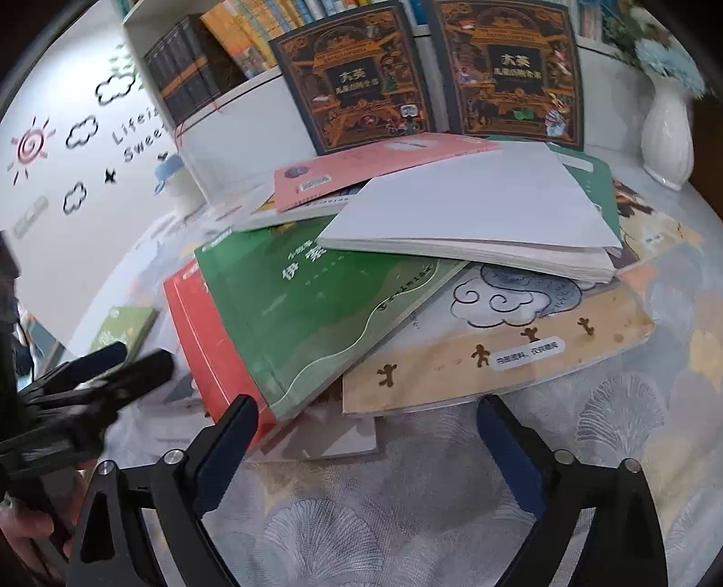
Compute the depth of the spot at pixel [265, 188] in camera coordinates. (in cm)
That's 35.3 centimetres.

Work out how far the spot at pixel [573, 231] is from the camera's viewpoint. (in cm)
It's roughly 11.2 centimetres from the lens.

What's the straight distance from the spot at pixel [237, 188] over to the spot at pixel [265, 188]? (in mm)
Around 159 millimetres.

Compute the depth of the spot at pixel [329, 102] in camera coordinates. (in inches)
It's 12.6 inches away.

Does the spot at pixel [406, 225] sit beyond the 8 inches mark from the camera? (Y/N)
N

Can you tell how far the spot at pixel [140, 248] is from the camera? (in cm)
49.6 centimetres or so.

